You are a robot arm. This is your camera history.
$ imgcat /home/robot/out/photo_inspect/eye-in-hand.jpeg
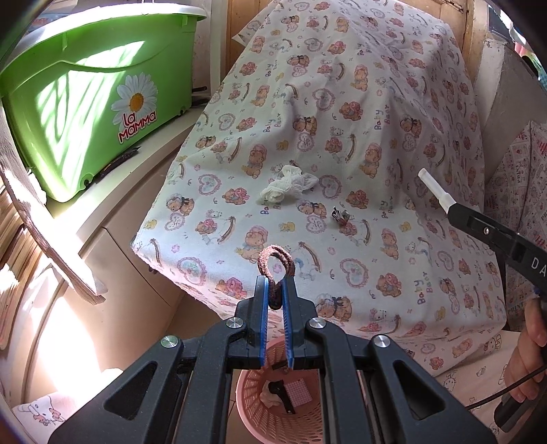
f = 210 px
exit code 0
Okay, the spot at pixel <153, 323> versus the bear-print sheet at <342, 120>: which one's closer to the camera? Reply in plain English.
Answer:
The bear-print sheet at <342, 120> is closer.
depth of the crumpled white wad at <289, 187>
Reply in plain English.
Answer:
Roughly 10.1 inches.
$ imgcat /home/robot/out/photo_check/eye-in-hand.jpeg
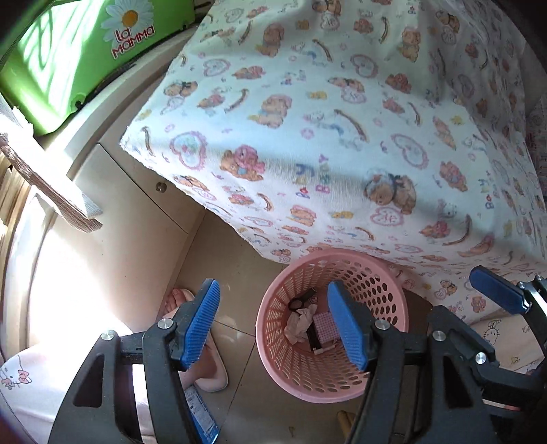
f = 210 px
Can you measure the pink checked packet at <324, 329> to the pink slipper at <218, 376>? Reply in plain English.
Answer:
That's roughly 11.2 inches.
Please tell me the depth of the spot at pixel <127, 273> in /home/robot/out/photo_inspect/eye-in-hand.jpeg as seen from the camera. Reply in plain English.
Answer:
Estimated at 12.1 inches.
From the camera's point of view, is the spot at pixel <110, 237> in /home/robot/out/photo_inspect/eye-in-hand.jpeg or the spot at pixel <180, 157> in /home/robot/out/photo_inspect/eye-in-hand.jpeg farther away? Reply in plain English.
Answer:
the spot at pixel <180, 157> in /home/robot/out/photo_inspect/eye-in-hand.jpeg
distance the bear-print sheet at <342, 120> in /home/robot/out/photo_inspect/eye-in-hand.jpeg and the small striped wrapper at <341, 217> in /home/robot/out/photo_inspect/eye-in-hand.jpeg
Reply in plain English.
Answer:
About 5.7 inches, straight-line.
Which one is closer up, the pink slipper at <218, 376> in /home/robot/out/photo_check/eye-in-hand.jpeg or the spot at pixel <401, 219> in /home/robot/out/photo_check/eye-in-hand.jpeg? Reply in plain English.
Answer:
The nearer one is the spot at pixel <401, 219> in /home/robot/out/photo_check/eye-in-hand.jpeg.
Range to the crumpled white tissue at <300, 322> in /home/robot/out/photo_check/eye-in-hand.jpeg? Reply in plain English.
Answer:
It's 18.0 inches away.
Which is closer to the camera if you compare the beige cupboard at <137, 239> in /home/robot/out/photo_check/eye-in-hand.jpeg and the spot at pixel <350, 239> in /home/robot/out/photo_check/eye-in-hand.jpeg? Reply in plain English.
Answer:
I'd say the spot at pixel <350, 239> in /home/robot/out/photo_check/eye-in-hand.jpeg.
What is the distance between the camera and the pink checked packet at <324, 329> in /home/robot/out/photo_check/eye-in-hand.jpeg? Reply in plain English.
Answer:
Maybe 17.3 inches.
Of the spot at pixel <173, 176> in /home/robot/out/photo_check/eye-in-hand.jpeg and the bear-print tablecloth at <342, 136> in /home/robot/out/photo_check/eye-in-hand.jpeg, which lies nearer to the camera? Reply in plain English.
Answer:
Closer: the bear-print tablecloth at <342, 136> in /home/robot/out/photo_check/eye-in-hand.jpeg
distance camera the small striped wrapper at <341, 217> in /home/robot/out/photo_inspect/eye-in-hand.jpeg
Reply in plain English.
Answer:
The small striped wrapper at <341, 217> in /home/robot/out/photo_inspect/eye-in-hand.jpeg sits about 9.7 inches away.
